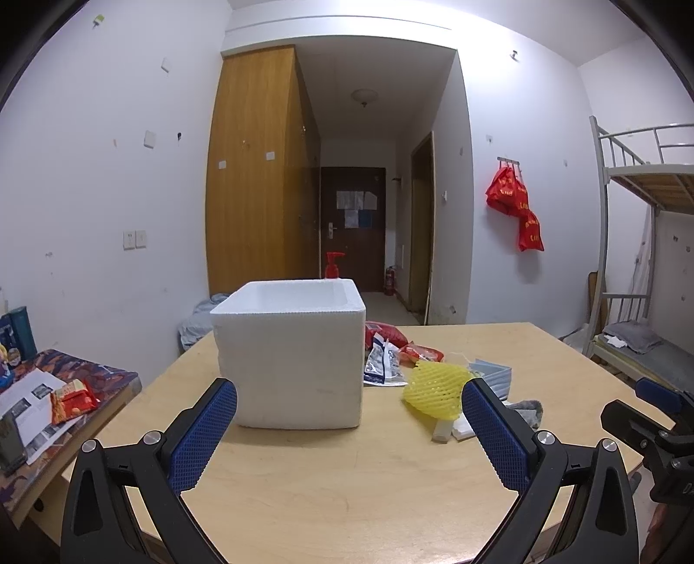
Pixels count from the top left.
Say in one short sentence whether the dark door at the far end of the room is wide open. No, the dark door is closed.
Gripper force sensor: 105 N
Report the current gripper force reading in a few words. 105 N
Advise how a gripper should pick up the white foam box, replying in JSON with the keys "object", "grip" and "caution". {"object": "white foam box", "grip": "hold one wall near the open top, with one finger inside and one outside", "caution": "use light force, since foam dents and cracks easily"}
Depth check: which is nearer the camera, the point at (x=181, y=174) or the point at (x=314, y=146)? point at (x=181, y=174)
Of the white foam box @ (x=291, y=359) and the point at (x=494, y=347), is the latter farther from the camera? Yes
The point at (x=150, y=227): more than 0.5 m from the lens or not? Yes
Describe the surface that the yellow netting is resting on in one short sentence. It is resting on a light wood-coloured tabletop.
